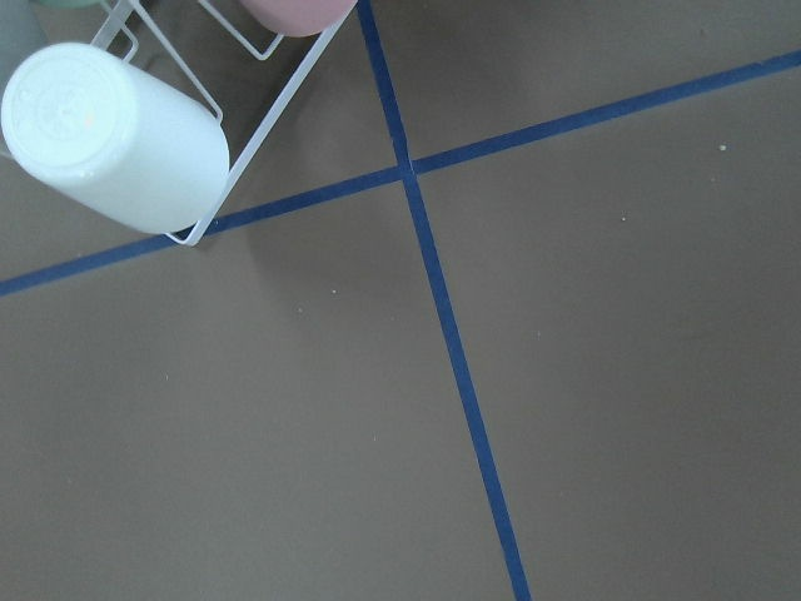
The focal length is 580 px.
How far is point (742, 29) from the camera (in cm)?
37.0
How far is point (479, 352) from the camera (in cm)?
38.0
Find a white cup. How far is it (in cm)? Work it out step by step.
Position in the image: (93, 125)
Endpoints: (81, 201), (148, 75)
Span in pixels = sqrt((148 - 81)^2 + (201 - 75)^2) = 143 px
Physical span: about 6.2 cm
Depth = focal length * physical span / span in pixels = 580 * 6.2 / 143 = 25.1 cm
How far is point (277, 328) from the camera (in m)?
0.39
